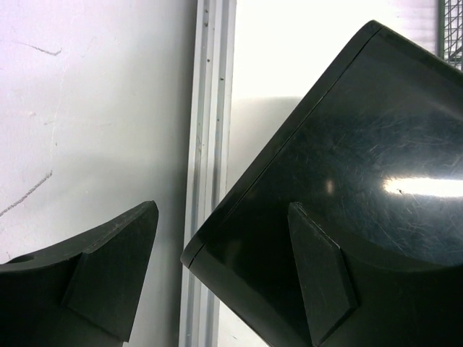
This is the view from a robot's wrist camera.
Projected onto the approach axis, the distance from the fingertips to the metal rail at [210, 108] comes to 24.0 cm.
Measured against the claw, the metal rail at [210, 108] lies left.
